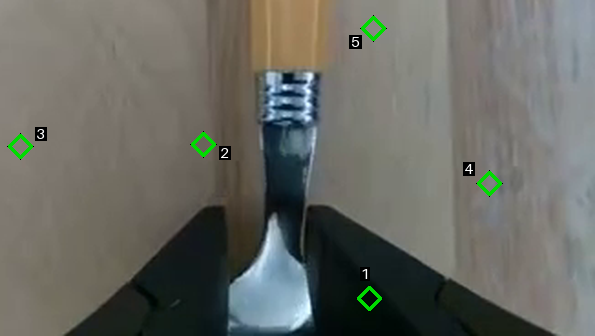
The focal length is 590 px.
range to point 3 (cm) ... 10.0
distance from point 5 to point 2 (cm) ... 3.9
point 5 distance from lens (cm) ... 11.5
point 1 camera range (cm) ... 7.8
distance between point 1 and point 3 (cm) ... 6.5
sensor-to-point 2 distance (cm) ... 10.9
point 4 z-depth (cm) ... 12.5
